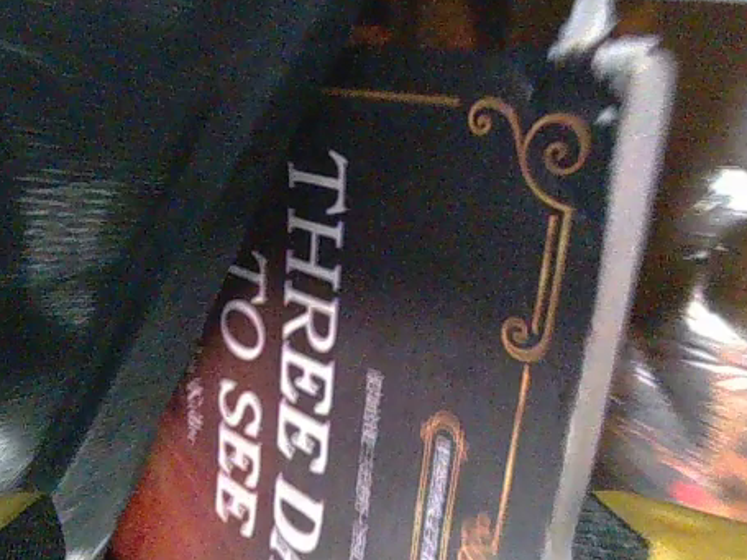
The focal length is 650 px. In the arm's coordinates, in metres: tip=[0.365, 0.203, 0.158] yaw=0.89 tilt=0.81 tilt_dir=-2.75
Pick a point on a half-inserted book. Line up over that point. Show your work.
Half-inserted book: pixel (396, 375)
Where the gripper would land: (434, 466)
Error right in the image ≈ -0.008 m
Error up in the image ≈ 0.015 m
Image right, in the arm's axes = (cos(yaw), sin(yaw)) = (cos(0.89), sin(0.89)) = (0.629, 0.777)
Image up, in the arm's axes = (-sin(yaw), cos(yaw)) = (-0.777, 0.629)
Move = error right × image right + error up × image up = -0.008 × (0.629, 0.777) + 0.015 × (-0.777, 0.629) = (-0.017, 0.003) m
Target = tip + move = (0.365, 0.203) + (-0.017, 0.003) = (0.348, 0.206) m
Length of the move = √((-0.017)² + 0.003²) = 0.017 m
Lined up already (within 0.02 m)? 0.017 < 0.02, so yes
